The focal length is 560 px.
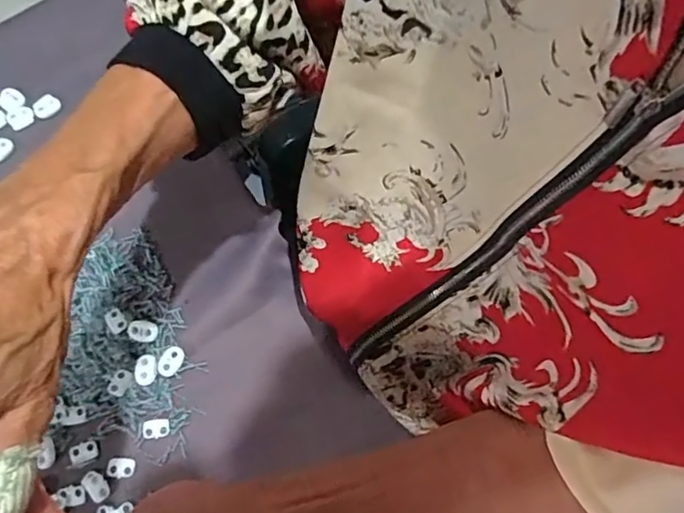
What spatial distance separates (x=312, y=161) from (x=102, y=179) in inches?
5.57

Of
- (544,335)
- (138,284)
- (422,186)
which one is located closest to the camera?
(544,335)

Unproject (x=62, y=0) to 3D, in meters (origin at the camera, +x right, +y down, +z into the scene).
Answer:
(-0.259, -0.237, 0.521)

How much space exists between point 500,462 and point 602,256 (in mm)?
109

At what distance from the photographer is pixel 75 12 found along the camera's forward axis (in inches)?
20.38

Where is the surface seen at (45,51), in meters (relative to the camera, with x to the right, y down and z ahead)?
(-0.265, -0.183, 0.501)

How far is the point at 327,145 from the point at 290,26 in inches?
2.65

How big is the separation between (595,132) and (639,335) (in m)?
0.087

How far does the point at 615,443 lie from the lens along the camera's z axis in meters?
0.235

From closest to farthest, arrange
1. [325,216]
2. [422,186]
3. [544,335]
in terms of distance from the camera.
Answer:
[544,335]
[422,186]
[325,216]

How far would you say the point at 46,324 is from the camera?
0.686 ft

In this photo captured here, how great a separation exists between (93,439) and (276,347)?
143 mm

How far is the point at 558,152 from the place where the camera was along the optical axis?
0.247 metres

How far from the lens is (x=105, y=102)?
0.264 meters

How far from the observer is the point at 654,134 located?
199mm

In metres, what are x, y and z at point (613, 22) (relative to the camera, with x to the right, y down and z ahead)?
(0.094, -0.081, 0.200)

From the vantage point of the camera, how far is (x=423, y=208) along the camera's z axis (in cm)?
34.3

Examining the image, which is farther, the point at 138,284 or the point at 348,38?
the point at 138,284

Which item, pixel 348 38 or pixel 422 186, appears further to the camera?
pixel 422 186

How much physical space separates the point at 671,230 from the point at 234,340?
11.80 inches

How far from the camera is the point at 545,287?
285 millimetres

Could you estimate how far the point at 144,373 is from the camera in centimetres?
39.2
